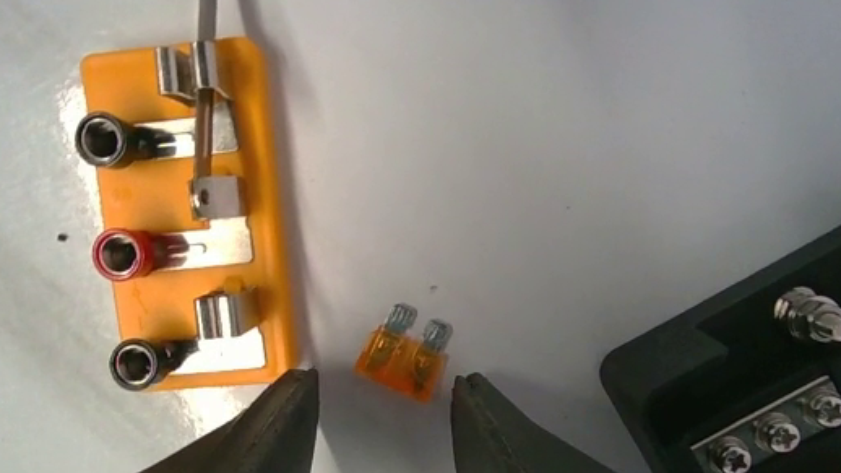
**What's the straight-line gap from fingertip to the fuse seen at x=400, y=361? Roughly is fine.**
Something like 0.01 m.

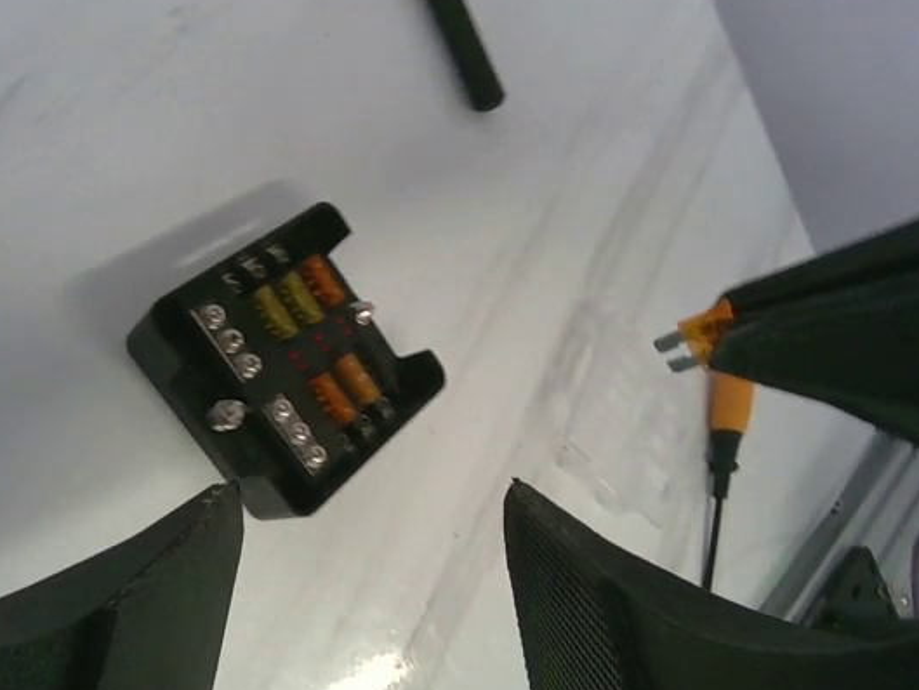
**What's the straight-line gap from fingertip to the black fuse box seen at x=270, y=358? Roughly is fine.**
Something like 0.10 m.

